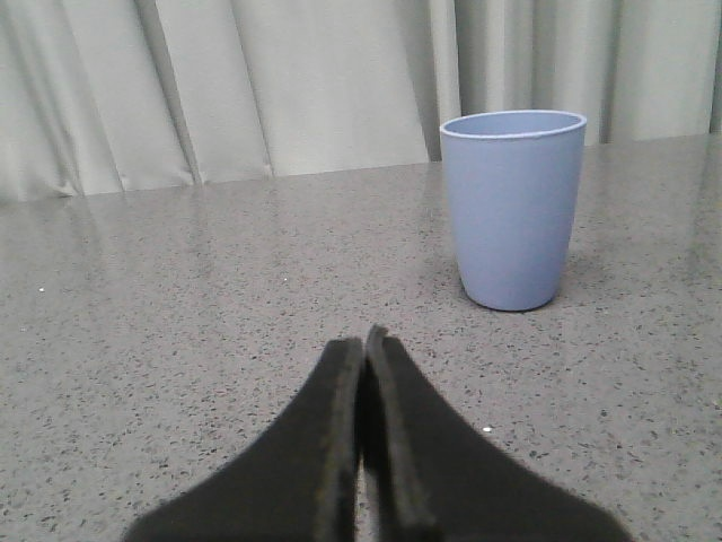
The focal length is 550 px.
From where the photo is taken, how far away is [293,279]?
39.3cm

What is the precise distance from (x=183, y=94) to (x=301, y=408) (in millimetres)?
617

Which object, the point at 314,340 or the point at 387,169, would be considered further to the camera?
the point at 387,169

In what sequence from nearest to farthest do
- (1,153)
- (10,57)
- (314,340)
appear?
(314,340), (10,57), (1,153)

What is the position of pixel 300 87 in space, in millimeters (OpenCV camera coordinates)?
(-72, -186, 652)

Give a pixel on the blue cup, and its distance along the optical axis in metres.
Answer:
[513, 206], 0.287 metres

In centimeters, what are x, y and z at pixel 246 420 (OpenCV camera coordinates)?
(-5.3, 7.9, 25.3)

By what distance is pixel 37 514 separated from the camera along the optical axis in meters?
0.212

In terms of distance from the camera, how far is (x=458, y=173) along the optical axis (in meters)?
0.297

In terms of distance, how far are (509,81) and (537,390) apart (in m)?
0.501

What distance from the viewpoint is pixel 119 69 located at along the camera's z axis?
2.052 ft

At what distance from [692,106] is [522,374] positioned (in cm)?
57.8

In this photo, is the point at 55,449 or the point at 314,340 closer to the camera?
the point at 55,449

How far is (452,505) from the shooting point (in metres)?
0.061

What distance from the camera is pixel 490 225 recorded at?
0.297 m

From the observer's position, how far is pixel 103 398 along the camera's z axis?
0.280 metres

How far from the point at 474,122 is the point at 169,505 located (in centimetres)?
30.8

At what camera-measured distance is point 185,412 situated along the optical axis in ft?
0.859
